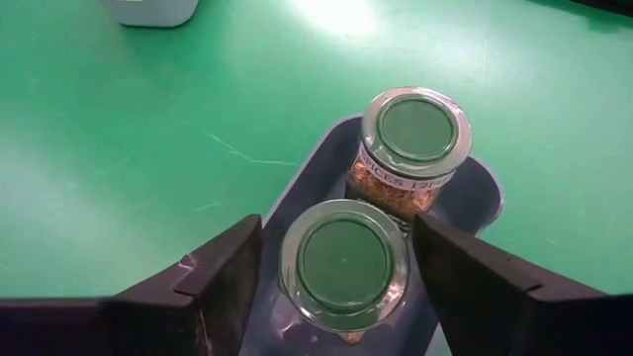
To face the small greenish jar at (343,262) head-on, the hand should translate 0.000 m left and 0.013 m down.
